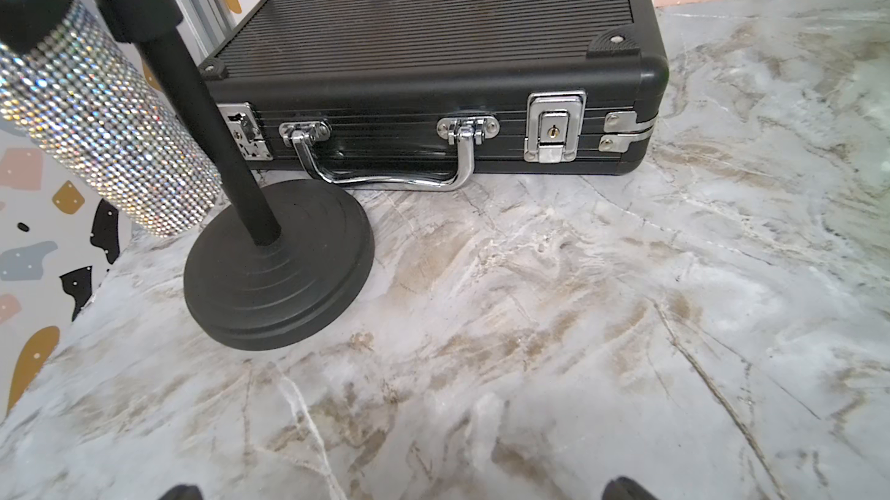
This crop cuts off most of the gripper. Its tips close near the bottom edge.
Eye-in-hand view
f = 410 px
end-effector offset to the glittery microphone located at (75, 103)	Left: 9.6 cm, up: 7.3 cm and forward: 6.6 cm
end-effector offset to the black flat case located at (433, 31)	Right: 2.0 cm, up: 9.4 cm and forward: 23.0 cm
